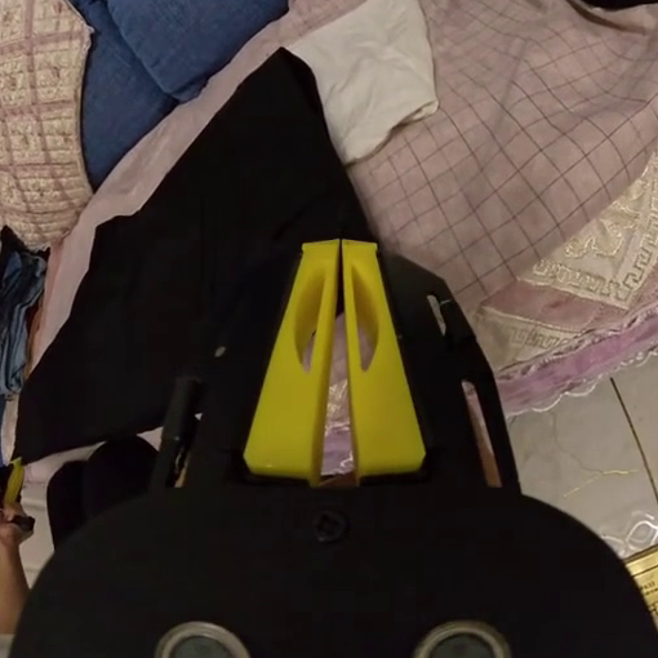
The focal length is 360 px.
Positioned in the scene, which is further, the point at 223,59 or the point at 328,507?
the point at 223,59

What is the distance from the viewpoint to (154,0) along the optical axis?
720 mm

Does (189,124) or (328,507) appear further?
(189,124)

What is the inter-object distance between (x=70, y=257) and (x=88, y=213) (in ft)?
0.647

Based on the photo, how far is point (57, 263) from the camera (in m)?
1.417

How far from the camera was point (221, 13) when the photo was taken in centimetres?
74.5

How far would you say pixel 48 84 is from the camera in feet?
2.808

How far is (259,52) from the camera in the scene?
73.5 centimetres

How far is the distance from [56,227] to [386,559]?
1.885 meters

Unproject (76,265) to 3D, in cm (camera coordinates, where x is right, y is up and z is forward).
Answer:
(-91.6, 18.7, 113.4)

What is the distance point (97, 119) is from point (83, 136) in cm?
9.5

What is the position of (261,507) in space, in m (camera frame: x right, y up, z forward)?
(-0.011, -0.029, 0.056)

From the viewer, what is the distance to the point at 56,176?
1.135 meters

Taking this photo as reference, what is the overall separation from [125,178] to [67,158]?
1.126 ft

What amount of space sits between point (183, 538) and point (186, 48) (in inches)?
48.21

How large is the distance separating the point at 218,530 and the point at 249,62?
1.012 meters

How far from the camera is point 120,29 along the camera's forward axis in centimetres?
78.7

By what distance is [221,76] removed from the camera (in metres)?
0.854

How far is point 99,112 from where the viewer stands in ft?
3.180

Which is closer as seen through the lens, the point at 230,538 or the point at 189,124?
the point at 230,538

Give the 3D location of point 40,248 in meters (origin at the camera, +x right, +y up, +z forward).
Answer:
(-1.435, 0.318, 1.459)
